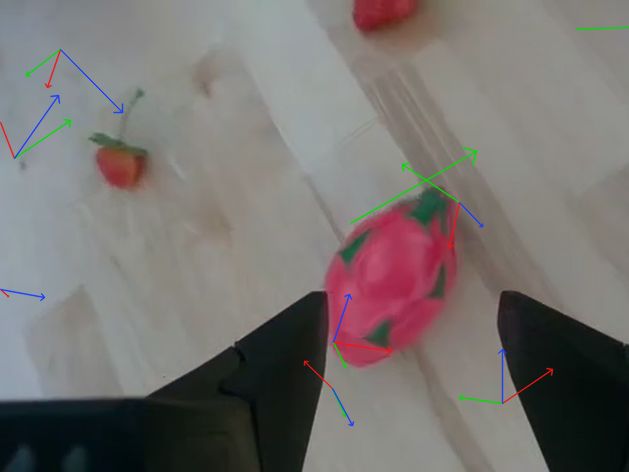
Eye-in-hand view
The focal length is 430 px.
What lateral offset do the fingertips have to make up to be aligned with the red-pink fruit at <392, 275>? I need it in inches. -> My estimate is 0.2 in left.
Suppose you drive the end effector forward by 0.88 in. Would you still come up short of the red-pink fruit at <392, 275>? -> yes
